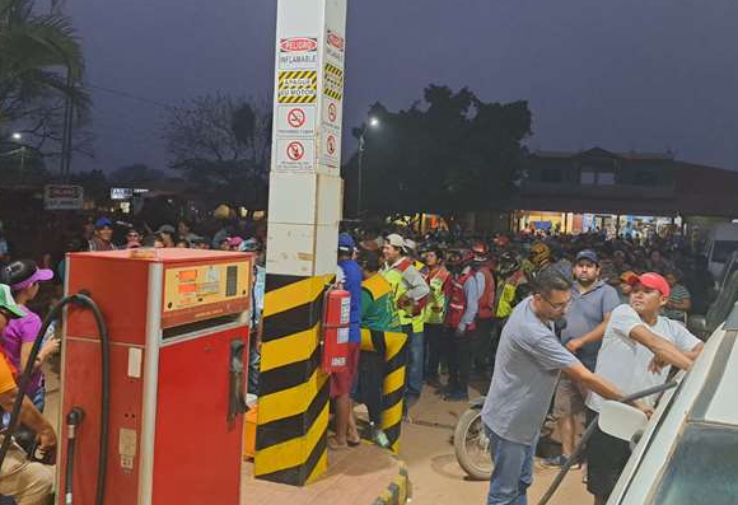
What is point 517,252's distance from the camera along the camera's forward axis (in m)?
14.7

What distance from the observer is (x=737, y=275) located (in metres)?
7.71

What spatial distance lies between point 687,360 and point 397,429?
3233 millimetres

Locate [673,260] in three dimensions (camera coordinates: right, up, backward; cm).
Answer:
(836, -21, -1751)

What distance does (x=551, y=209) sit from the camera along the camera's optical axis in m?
40.9

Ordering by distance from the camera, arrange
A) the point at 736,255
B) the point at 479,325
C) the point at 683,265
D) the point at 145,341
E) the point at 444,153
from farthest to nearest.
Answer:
the point at 444,153 → the point at 683,265 → the point at 736,255 → the point at 479,325 → the point at 145,341

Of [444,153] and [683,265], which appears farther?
[444,153]

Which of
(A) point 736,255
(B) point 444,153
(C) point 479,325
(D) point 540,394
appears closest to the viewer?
(D) point 540,394

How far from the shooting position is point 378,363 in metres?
6.57

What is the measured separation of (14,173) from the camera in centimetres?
2779

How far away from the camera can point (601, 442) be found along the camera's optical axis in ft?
14.4

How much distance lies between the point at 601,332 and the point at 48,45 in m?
8.48

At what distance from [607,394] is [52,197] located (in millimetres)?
13312

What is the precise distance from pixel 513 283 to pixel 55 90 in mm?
7855

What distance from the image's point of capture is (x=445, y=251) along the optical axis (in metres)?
12.7

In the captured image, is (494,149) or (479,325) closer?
(479,325)

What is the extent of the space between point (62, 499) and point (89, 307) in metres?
0.94

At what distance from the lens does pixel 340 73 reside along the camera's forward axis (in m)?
5.07

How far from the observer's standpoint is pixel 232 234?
1667 centimetres

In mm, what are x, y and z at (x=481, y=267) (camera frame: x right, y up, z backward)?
(1562, -210, -9009)

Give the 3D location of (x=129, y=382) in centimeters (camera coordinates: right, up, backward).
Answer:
(-113, -61, -321)

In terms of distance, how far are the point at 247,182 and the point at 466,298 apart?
81.4 feet

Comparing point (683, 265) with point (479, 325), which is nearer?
point (479, 325)
